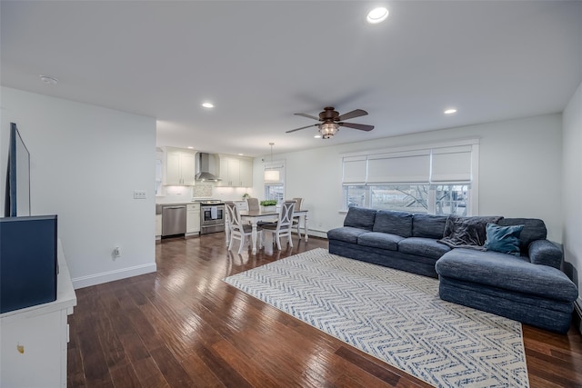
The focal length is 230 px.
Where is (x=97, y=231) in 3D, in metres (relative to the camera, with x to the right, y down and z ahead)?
(-2.64, 0.51, 3.20)

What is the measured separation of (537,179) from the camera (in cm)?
350

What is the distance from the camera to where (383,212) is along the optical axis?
4.62 metres

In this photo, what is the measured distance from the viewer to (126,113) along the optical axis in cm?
341

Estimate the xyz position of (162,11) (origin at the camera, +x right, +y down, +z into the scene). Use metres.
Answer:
(-0.81, -1.16, 1.48)

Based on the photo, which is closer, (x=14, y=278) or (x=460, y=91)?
(x=14, y=278)

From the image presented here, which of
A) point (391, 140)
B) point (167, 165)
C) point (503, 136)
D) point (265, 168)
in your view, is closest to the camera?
point (503, 136)

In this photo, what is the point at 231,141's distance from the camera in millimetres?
5426

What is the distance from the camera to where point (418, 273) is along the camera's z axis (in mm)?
3510

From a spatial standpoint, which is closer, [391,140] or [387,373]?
[387,373]

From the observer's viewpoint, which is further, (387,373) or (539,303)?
(539,303)

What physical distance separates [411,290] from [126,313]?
3260mm

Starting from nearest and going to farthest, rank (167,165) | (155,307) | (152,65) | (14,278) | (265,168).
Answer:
(14,278)
(152,65)
(155,307)
(167,165)
(265,168)

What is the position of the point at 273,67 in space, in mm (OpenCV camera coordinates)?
(-163, -1165, 2164)

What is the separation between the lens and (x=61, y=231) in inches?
115

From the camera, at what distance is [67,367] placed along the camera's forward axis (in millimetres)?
1688

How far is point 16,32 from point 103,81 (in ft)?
2.49

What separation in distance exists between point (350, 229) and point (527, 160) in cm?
290

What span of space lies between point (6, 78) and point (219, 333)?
332 centimetres

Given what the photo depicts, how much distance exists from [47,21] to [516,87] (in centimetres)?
421

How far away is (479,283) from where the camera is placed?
2.50m

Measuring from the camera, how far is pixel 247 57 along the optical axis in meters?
2.00

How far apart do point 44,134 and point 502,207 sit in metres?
6.49
